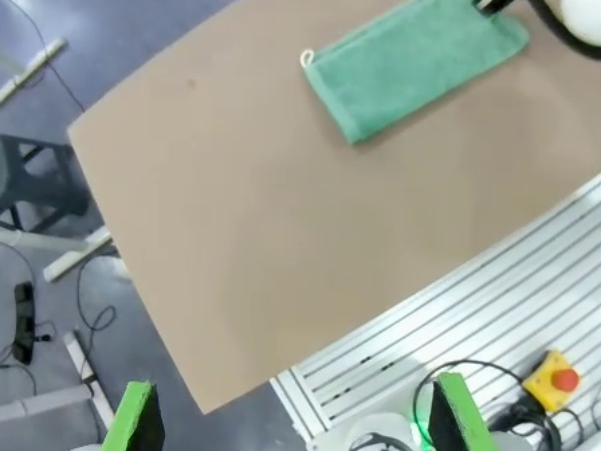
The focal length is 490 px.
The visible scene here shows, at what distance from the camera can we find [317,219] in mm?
739

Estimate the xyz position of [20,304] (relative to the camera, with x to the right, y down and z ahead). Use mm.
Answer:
(-1215, 325, 1858)

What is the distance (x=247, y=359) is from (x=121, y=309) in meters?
1.236

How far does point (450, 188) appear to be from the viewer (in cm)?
70.1

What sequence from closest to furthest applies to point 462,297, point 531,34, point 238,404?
point 531,34, point 462,297, point 238,404

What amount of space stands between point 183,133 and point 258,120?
5.34 inches

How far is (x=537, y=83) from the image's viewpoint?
0.690m

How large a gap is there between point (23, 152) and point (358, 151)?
1.699 m

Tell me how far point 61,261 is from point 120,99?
1227mm

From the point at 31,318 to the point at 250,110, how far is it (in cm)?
162.0

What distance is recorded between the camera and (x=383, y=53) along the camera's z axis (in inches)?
29.55

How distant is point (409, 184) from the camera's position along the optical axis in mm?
715

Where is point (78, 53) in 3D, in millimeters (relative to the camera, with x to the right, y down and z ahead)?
(-1019, -810, 2002)

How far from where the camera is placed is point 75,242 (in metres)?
1.732

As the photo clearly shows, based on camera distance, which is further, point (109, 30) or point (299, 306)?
point (109, 30)

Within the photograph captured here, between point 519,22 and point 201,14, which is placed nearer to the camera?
point 519,22

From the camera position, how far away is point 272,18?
0.805 meters

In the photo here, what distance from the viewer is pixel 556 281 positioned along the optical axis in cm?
77.1

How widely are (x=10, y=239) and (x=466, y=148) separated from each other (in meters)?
1.429

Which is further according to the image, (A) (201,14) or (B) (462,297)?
(A) (201,14)

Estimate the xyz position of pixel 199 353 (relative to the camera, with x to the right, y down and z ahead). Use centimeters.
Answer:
(-16.2, 20.4, 75.0)

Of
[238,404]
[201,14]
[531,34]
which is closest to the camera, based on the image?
[531,34]

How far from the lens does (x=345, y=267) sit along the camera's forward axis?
0.719m
